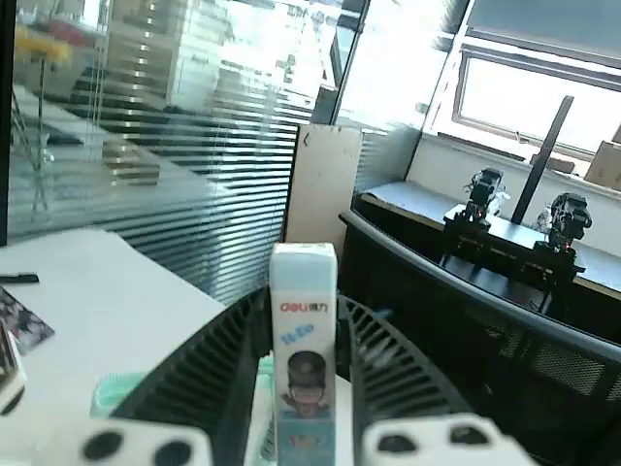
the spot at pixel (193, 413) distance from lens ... 82 millimeters.
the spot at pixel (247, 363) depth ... 104 millimeters.
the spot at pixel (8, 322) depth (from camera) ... 510 millimeters.
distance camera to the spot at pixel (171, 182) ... 937 millimeters.
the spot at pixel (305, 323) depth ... 122 millimeters.
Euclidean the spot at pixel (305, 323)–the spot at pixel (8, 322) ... 535 millimeters.
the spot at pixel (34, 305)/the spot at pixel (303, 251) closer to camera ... The spot at pixel (303, 251).
